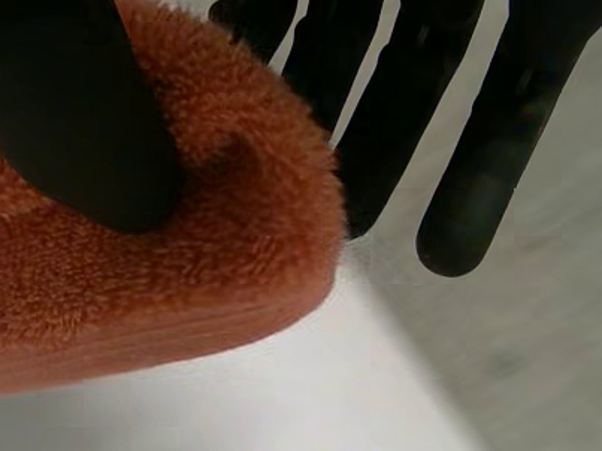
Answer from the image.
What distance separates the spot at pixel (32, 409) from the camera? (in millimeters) It's roughly 213 mm from the lens.
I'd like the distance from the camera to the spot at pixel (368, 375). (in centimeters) Roughly 47.0 cm.
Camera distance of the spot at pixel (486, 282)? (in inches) The spot at pixel (486, 282) sits about 23.5 in away.
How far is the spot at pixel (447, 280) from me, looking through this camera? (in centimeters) I'd estimate 61.3 cm.
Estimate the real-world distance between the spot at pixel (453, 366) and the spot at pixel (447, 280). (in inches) Estimated: 3.5 in.
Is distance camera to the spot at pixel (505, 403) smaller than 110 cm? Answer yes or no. yes
